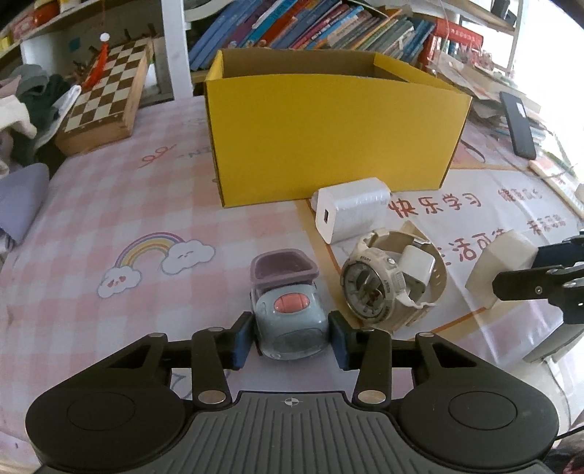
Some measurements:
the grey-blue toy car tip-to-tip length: 60mm.
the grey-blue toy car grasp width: 34mm.
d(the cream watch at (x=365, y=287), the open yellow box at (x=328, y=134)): 125mm.
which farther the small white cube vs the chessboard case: The chessboard case.
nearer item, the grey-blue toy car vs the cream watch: The grey-blue toy car.
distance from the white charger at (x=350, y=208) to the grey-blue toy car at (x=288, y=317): 101mm.
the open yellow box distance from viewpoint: 202mm.
